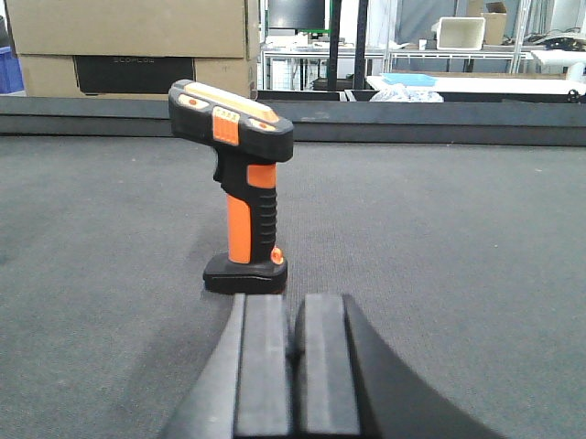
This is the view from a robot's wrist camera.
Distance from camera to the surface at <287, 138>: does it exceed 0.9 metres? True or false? False
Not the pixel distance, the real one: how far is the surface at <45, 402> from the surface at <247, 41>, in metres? Straight-line distance, the surface at <45, 402> to the surface at <247, 41>: 0.806 metres.
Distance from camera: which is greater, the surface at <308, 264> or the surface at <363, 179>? Ranking the surface at <308, 264> and the surface at <363, 179> by depth, the farther comes out as the surface at <363, 179>.
